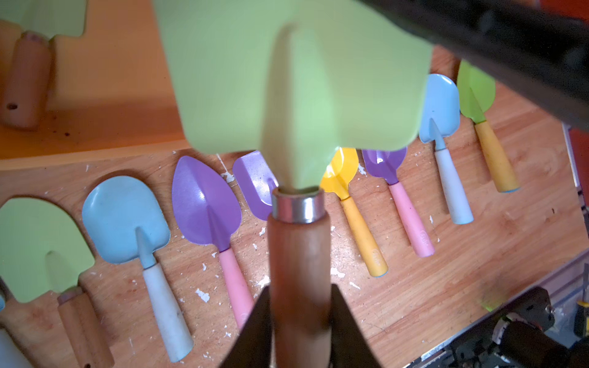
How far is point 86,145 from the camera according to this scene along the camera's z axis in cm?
22.3

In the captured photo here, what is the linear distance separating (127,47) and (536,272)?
68.5 centimetres

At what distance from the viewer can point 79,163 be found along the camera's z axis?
0.741 feet

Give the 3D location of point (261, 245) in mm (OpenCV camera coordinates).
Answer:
(-47, 82, 268)

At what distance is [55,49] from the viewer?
0.209 m

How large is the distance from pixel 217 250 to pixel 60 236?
0.161 m

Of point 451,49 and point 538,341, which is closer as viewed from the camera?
point 451,49

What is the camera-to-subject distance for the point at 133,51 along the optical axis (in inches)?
8.91

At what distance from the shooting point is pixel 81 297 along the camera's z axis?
8.72 inches

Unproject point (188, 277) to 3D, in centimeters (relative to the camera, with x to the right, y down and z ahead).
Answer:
(-13.5, 11.5, 25.3)

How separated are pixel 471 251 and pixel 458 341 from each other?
5.42 inches

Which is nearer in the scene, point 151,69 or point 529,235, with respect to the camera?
point 151,69

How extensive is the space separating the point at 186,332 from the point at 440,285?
14.43 inches

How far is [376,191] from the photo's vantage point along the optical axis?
0.299 meters

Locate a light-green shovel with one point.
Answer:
(287,79)

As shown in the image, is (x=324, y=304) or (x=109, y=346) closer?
(x=324, y=304)

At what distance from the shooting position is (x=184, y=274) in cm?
25.2

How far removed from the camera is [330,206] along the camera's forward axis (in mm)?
285
